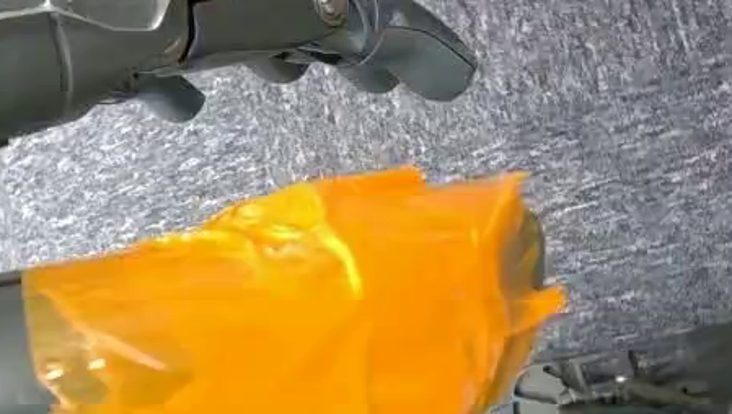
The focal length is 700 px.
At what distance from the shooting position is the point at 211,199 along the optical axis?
0.81 m

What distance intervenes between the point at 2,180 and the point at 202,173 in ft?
1.32

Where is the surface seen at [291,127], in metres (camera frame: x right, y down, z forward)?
(-0.083, -0.085, 0.758)

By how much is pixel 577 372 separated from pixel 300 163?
0.34m

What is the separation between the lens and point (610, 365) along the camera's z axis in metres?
0.60

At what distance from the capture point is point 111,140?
0.89 m

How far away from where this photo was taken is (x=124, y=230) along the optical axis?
2.888 ft

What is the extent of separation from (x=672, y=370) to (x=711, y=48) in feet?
0.83

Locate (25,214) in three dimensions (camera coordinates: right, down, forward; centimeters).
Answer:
(-50.1, 1.0, 98.1)

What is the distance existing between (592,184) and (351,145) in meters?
0.24

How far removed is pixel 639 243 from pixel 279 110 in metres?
0.38

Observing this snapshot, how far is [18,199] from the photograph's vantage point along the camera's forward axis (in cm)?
98.6

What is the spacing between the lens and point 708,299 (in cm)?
57.5

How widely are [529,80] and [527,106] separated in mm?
23

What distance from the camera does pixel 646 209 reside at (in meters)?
0.60

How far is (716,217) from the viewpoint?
0.57 meters

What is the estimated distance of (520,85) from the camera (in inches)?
25.34

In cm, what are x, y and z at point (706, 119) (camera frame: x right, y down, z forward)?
(26.3, -6.7, 57.6)
